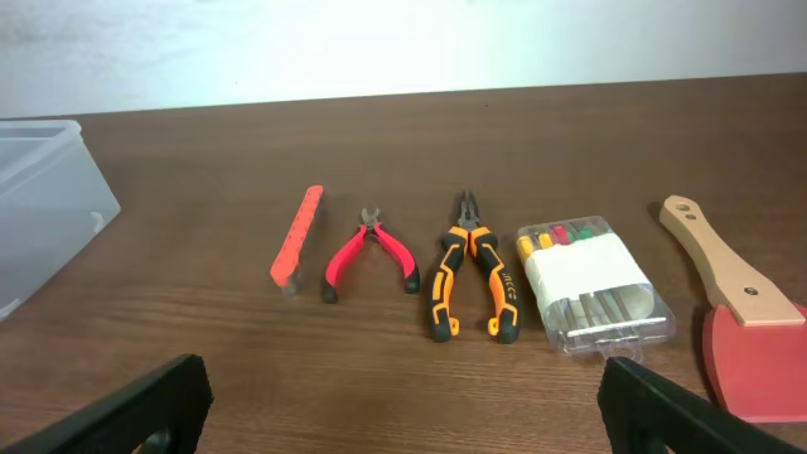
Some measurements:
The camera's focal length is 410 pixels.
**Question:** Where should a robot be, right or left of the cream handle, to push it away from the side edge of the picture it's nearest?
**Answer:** right

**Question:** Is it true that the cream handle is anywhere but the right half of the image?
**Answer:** no

